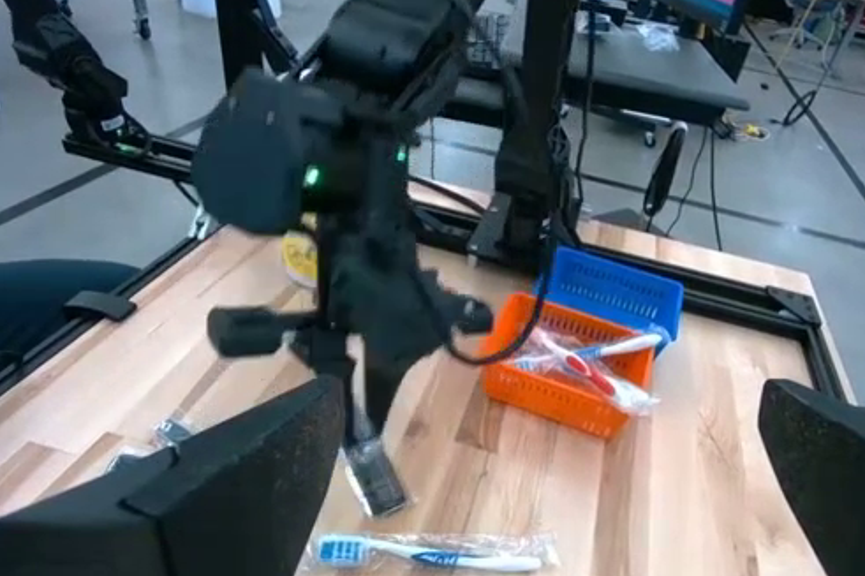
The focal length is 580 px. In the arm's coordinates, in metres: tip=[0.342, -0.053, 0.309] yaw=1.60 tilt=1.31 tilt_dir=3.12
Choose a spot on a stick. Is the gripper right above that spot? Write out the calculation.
Stick: pixel (377, 481)
Going straight down, the gripper lands: below the picture
Offset right in the picture ~ -0.053 m
Offset up in the picture ~ 0.206 m
Picture right, in the arm's axes = (cos(yaw), sin(yaw)) = (cos(1.60), sin(1.60)) = (-0.029, 1.000)
Picture up, in the arm's axes = (-sin(yaw), cos(yaw)) = (-1.000, -0.029)
Move = offset right * picture right + offset up * picture up = -0.053 * (-0.029, 1.000) + 0.206 * (-1.000, -0.029) = (-0.204, -0.059) m
New position = tip + move = (0.342, -0.053) + (-0.204, -0.059) = (0.138, -0.112) m
Distance to move = sqrt((-0.204)**2 + (-0.059)**2) = 0.212 m
Lined up (within 0.02 m)? 0.212 >= 0.02, so no
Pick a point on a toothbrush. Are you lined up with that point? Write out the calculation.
Toothbrush: pixel (427, 555)
Going straight down, the gripper lands: below the picture
Offset right in the picture ~ -0.008 m
Offset up in the picture ~ 0.149 m
Picture right, in the arm's axes = (cos(yaw), sin(yaw)) = (cos(1.60), sin(1.60)) = (-0.029, 1.000)
Picture up, in the arm's axes = (-sin(yaw), cos(yaw)) = (-1.000, -0.029)
Move = offset right * picture right + offset up * picture up = -0.008 * (-0.029, 1.000) + 0.149 * (-1.000, -0.029) = (-0.149, -0.012) m
New position = tip + move = (0.342, -0.053) + (-0.149, -0.012) = (0.193, -0.065) m
Distance to move = sqrt((-0.149)**2 + (-0.012)**2) = 0.149 m
Lined up (within 0.02 m)? 0.149 >= 0.02, so no
